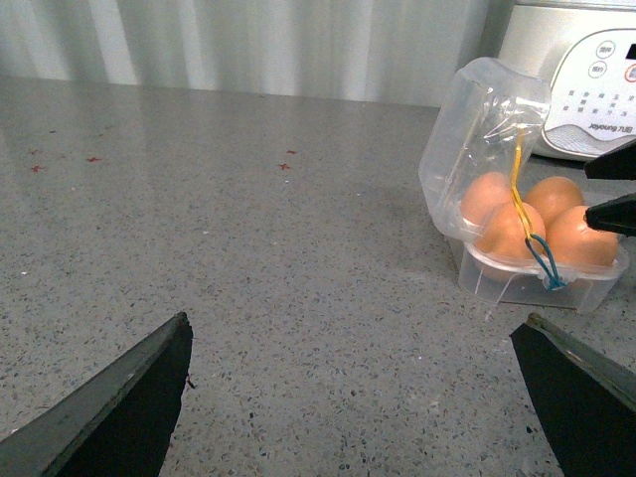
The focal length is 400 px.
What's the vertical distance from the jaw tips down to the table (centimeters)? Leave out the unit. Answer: 9.6
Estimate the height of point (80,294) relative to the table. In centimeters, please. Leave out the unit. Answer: 0.0
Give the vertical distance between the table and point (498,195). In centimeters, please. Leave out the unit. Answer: 7.5
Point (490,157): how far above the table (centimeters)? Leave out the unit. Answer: 9.9
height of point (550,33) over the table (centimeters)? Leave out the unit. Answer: 14.2
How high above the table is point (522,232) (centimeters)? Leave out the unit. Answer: 5.3
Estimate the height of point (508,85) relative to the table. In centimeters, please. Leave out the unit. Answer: 13.3
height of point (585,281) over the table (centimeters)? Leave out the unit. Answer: 2.7
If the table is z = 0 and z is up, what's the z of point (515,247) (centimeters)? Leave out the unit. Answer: 4.3
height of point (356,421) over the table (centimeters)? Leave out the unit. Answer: 0.0
